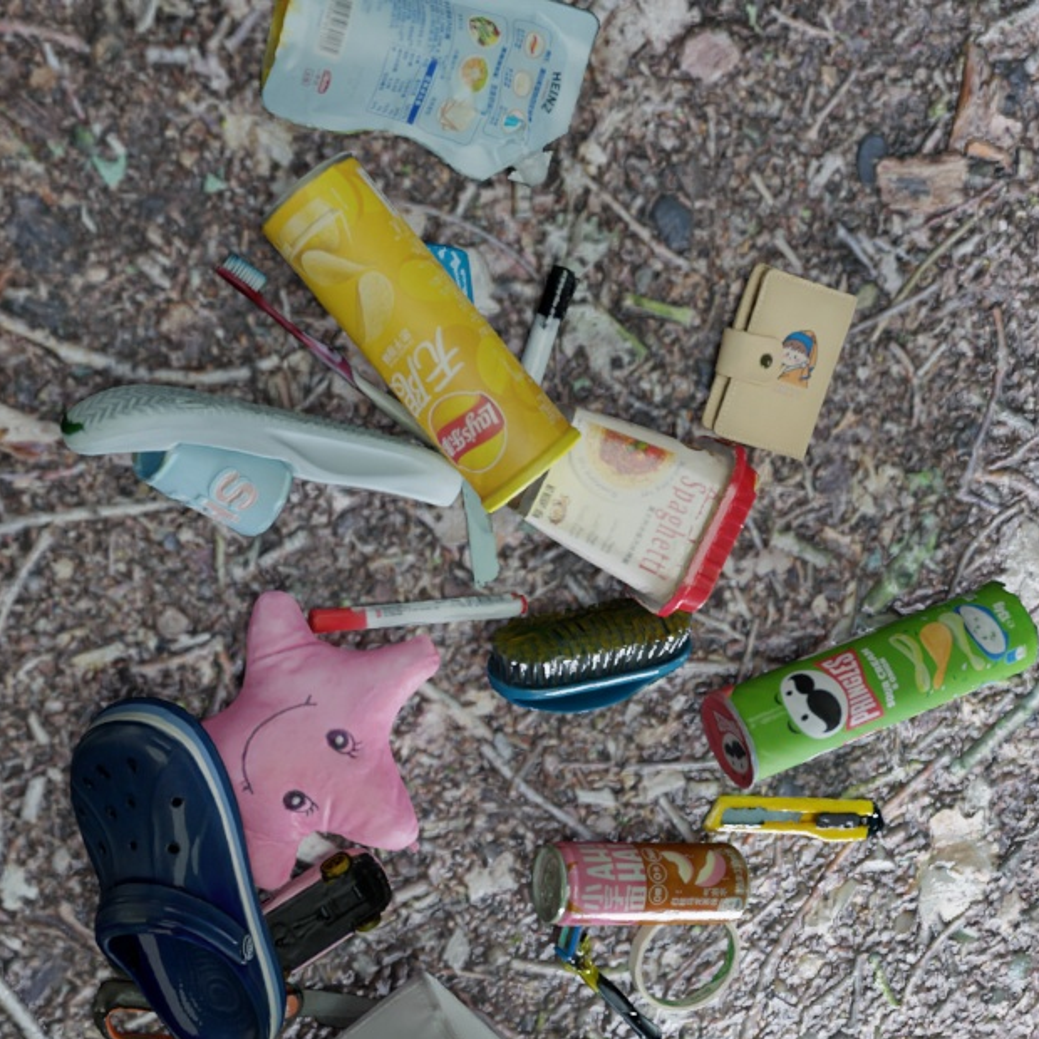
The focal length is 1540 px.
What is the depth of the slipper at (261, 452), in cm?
89.9
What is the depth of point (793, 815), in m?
1.119
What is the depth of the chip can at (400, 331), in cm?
88.6
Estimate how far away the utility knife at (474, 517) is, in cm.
97.0
